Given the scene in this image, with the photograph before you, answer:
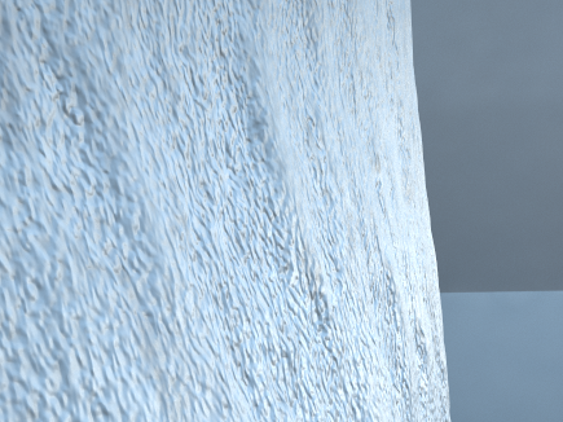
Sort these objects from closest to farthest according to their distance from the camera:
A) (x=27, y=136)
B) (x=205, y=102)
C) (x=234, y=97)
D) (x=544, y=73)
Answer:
(x=27, y=136) < (x=205, y=102) < (x=234, y=97) < (x=544, y=73)

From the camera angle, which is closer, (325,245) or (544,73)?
(325,245)

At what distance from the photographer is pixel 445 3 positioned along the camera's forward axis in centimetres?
497

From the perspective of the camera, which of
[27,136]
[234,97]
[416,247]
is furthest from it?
[416,247]

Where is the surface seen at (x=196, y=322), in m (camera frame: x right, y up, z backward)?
(-0.02, -0.02, -0.23)

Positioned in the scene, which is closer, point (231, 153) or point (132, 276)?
point (132, 276)

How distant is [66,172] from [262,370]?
73 millimetres

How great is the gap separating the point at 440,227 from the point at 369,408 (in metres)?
5.41

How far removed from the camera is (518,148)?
211 inches

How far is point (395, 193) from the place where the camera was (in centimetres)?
46

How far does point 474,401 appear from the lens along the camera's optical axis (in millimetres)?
5863

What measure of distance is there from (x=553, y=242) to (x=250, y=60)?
554 centimetres

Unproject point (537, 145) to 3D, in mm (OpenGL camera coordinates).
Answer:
(1193, 303, -5352)

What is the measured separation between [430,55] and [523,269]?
1.32m

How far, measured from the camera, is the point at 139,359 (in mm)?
203

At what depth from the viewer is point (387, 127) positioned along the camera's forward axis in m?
0.48

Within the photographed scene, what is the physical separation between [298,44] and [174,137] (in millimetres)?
112

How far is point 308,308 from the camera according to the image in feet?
0.99

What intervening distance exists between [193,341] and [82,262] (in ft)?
0.12

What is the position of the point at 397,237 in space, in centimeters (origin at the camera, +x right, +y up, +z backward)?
(4, -1, -44)

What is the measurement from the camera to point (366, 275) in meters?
0.37

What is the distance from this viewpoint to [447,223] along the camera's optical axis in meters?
5.66

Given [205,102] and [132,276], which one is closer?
[132,276]
